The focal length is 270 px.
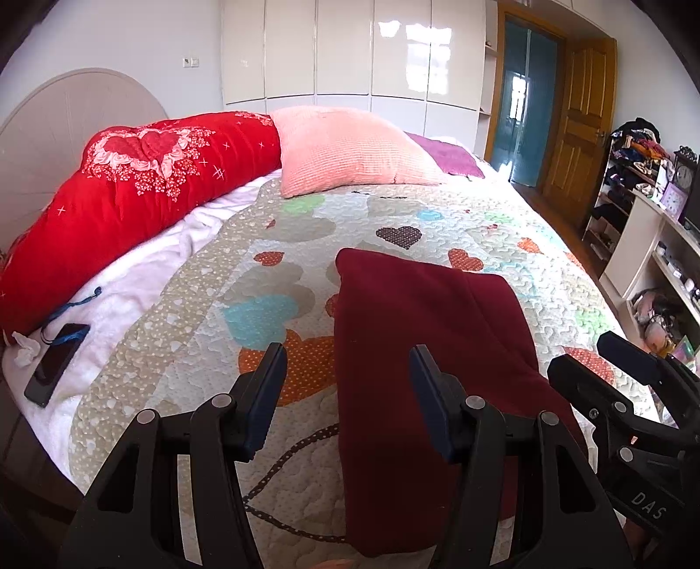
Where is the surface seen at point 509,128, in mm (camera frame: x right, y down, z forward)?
(1800, -1763, 2196)

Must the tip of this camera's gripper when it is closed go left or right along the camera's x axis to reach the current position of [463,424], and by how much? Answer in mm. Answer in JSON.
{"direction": "right", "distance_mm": 36}

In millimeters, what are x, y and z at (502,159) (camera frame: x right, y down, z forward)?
(1766, -1446, 2430)

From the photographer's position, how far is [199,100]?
1468mm

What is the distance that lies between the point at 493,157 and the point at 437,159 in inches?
92.17

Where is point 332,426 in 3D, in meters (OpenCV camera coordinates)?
(-0.011, 0.111, 0.197)

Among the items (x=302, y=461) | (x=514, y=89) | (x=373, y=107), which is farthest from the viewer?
(x=514, y=89)

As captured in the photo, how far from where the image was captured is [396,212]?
493mm

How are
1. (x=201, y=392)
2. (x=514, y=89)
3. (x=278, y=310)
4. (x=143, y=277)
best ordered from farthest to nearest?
1. (x=514, y=89)
2. (x=143, y=277)
3. (x=278, y=310)
4. (x=201, y=392)

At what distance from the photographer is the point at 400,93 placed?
154.0 cm

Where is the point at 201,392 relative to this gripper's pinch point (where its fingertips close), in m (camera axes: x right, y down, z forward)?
(-0.134, 0.062, 0.080)

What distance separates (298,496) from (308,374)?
110 mm

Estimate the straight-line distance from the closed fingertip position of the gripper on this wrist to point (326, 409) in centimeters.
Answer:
10.3

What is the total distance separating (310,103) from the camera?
1.690 metres

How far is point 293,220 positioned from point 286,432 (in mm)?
369

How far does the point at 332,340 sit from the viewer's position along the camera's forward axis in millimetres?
265

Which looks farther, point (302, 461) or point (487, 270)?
point (487, 270)

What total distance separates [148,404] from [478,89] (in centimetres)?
230.8

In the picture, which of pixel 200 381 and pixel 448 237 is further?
pixel 448 237

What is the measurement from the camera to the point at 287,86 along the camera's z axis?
1611mm

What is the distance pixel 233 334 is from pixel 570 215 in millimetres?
2852

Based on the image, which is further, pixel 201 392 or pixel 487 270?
pixel 487 270

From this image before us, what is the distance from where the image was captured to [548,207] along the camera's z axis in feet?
6.821

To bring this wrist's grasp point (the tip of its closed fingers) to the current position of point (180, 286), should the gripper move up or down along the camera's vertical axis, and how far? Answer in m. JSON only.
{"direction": "up", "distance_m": 0.036}

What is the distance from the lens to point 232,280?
0.340 metres

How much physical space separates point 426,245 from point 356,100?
1761mm

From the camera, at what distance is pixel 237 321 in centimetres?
28.7
